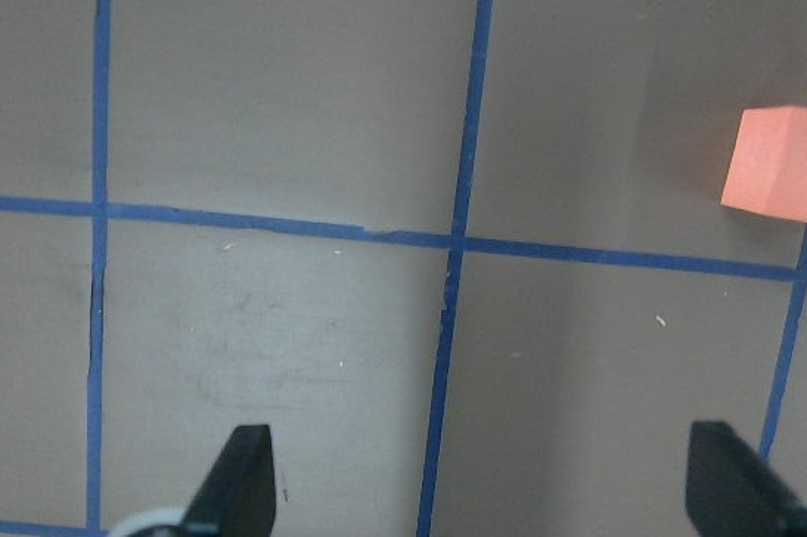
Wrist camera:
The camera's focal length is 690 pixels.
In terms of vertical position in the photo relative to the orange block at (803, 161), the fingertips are further down.
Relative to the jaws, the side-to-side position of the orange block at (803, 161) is 20.0 centimetres right.
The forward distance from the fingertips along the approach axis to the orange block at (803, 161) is 26.3 centimetres.
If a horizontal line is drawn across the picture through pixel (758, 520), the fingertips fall above it.
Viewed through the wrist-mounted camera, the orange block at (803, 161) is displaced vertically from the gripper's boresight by 5.0 centimetres up.
